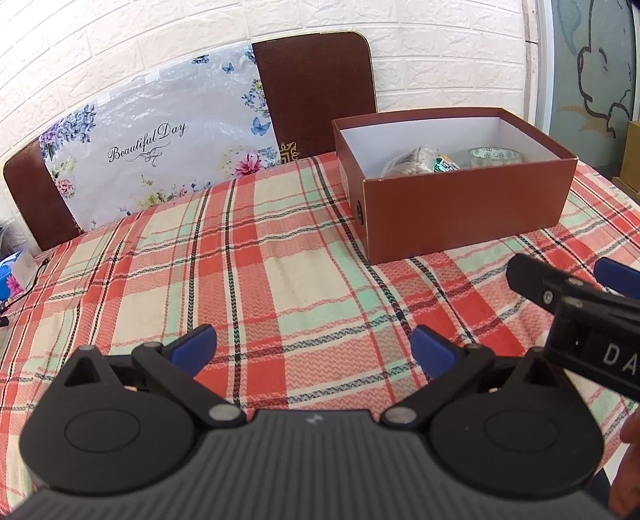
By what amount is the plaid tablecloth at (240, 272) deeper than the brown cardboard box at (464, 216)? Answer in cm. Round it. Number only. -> 6
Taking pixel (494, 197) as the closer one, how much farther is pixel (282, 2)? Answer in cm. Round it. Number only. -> 12
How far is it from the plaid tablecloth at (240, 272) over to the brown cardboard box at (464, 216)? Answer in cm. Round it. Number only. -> 25
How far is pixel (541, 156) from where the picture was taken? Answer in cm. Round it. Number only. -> 30
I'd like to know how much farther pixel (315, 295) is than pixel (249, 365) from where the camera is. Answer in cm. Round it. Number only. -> 5
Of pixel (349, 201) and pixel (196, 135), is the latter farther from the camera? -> Yep
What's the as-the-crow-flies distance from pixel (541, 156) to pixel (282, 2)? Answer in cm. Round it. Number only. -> 48
